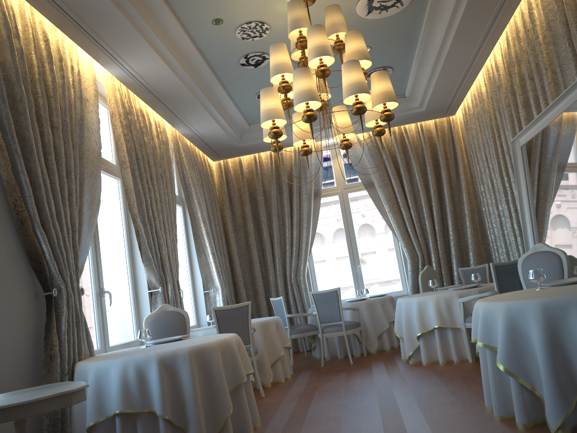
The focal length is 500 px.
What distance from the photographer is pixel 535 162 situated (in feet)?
19.6

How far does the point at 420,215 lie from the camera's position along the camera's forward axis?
979cm

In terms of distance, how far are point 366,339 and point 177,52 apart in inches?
200

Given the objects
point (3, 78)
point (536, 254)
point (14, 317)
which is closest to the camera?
point (14, 317)

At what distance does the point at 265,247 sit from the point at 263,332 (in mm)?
3472

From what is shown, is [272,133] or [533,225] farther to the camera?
[533,225]

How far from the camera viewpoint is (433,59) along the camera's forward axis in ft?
24.2

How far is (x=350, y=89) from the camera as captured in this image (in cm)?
452

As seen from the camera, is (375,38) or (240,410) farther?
(375,38)

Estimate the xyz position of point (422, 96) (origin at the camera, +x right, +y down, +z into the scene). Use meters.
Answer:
(2.34, -2.08, 8.70)

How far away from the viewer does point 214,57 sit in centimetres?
659

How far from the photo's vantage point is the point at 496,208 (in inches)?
336

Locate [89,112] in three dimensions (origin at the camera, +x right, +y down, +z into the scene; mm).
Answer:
(-2253, -1179, 5667)

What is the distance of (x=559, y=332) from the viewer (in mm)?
3195

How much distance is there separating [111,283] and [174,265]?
0.86 meters

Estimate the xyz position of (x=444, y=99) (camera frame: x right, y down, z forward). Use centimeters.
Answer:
(276, -207, 884)

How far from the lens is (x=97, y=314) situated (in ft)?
18.1

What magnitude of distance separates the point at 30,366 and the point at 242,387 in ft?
5.65

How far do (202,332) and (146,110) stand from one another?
332 cm

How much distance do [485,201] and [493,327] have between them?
19.4ft

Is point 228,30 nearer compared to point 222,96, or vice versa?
point 228,30

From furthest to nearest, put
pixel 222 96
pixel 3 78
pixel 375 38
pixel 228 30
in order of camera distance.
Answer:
pixel 222 96 > pixel 375 38 > pixel 228 30 > pixel 3 78

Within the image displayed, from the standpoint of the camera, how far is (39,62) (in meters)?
4.66
